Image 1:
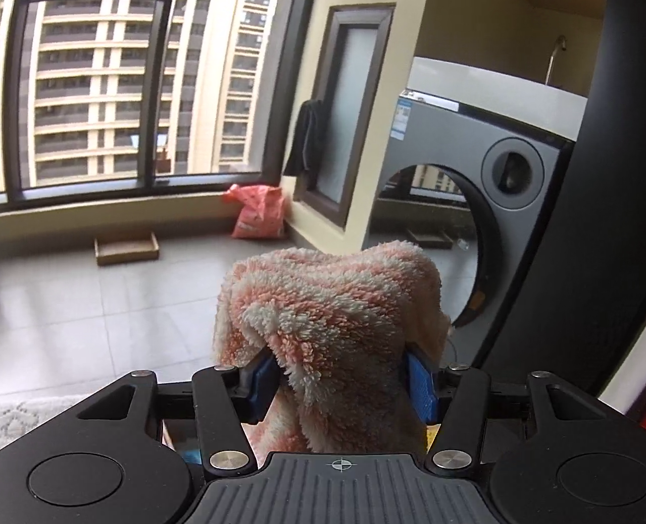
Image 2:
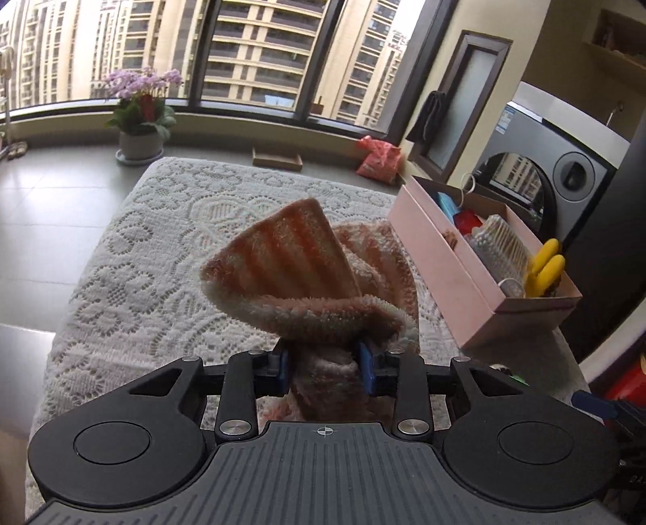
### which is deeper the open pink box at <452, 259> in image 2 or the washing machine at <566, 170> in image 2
The washing machine.

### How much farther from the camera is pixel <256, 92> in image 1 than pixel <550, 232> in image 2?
2.9 feet.

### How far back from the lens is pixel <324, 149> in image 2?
Around 6.0 feet.

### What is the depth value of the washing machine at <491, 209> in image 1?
Around 3.0 feet.

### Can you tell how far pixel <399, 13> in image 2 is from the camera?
Around 4.4 feet.

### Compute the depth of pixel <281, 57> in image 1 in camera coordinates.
Around 5.5 feet.

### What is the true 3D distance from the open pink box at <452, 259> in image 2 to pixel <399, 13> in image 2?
Around 6.3 feet.

